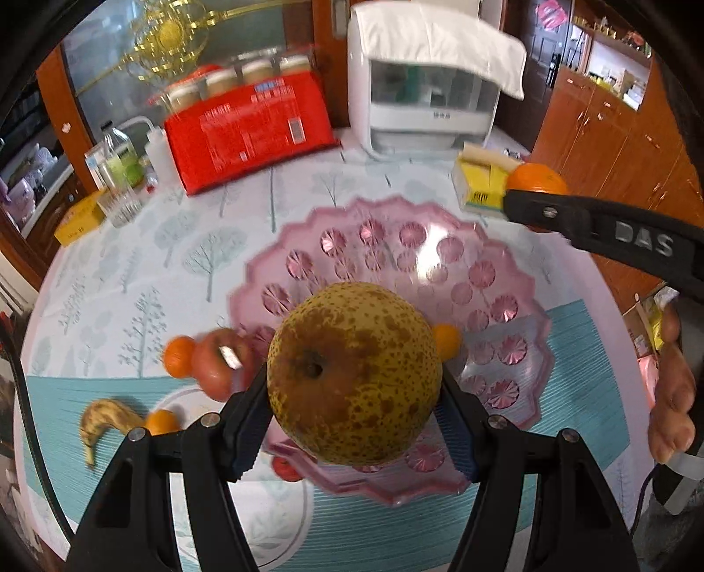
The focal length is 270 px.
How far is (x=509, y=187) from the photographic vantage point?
0.430 ft

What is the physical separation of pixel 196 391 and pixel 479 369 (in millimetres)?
278

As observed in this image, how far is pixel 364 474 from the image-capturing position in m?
0.150

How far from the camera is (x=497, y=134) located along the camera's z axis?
2174 mm

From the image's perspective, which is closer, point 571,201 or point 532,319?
point 571,201

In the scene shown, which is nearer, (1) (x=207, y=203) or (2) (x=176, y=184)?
(1) (x=207, y=203)

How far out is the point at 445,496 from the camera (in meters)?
0.182

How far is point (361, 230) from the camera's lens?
0.280 metres

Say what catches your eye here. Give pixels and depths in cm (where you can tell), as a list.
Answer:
- pink tray [519, 348]: 20.3 cm
- banana [106, 418]
- red box [251, 132]: 36.3 cm
- bench [185, 247]: 34.0 cm
- apple [222, 363]: 19.7 cm
- speckled pear [354, 374]: 7.7 cm

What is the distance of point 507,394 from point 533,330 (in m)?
0.062

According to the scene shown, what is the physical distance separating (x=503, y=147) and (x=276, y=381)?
2.865 m

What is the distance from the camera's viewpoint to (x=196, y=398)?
23.0 cm

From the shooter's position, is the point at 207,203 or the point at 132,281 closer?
the point at 132,281

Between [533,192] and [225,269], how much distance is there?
1.071 ft

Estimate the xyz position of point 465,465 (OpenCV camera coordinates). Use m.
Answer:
(0.035, 0.051, 0.066)

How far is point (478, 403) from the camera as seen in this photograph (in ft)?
0.272

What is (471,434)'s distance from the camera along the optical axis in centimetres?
6.9

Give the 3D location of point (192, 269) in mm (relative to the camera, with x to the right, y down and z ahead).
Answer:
(-210, -38, 316)
